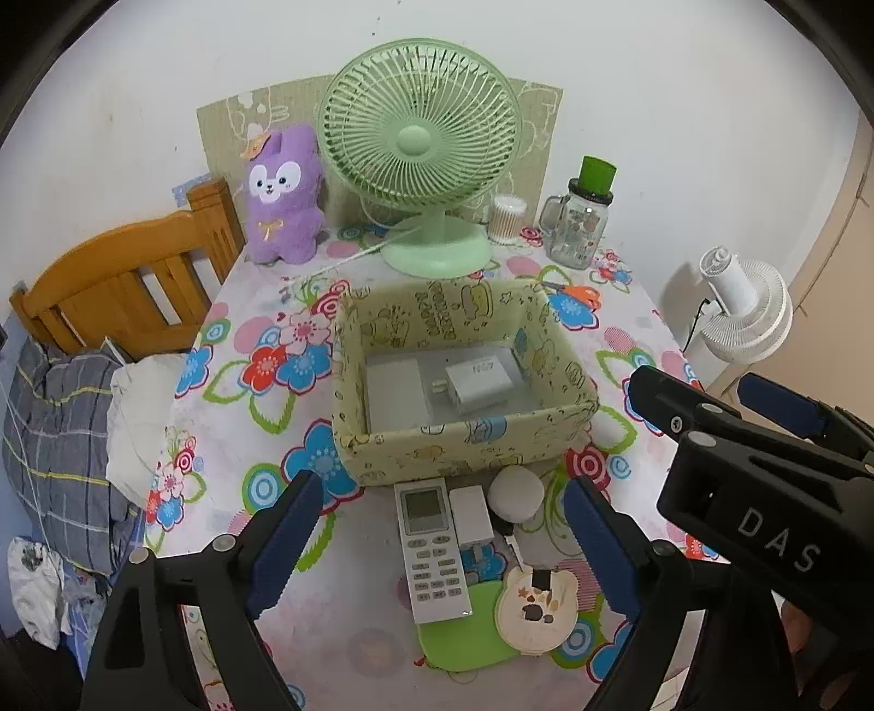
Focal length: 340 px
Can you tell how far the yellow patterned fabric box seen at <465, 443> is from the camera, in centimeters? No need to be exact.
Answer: 23 centimeters
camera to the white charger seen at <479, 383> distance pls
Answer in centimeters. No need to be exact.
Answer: 32 centimeters
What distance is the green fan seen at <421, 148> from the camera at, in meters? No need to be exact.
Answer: 0.27 meters
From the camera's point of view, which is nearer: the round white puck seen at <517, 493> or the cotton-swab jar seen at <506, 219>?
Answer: the round white puck
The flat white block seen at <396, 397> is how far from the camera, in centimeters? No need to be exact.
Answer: 30 centimeters
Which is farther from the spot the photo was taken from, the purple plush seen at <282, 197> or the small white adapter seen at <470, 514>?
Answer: the purple plush
